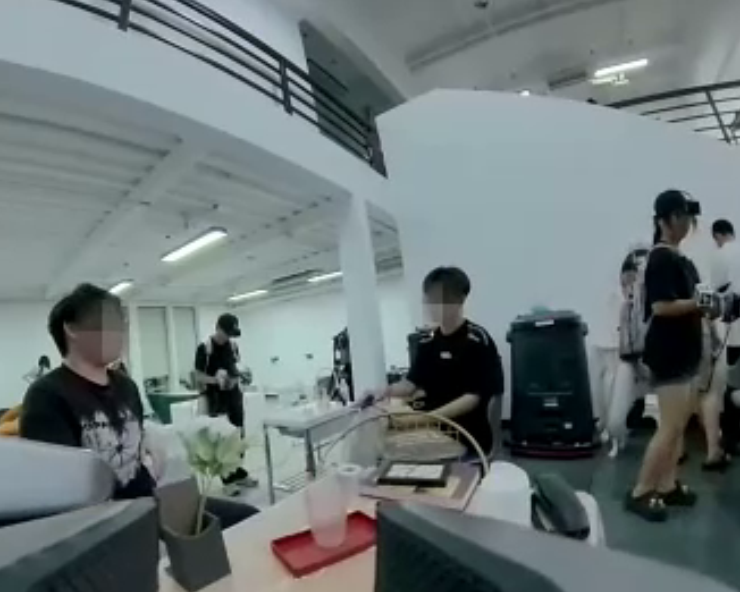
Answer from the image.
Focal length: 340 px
* **viewer distance to the surface at <334, 212>:** 3.2 m.
* **viewer distance to the surface at <89, 128>:** 1.6 m.
* **viewer distance to the surface at <169, 273>:** 4.4 m.
* **viewer distance to the surface at <205, 271>:** 4.7 m.
* **viewer distance to the surface at <21, 273>:** 3.0 m.
* **viewer distance to the surface at <114, 441>:** 0.7 m.
* **the surface at <114, 441> ↔ the surface at <55, 502> distance:** 0.9 m.
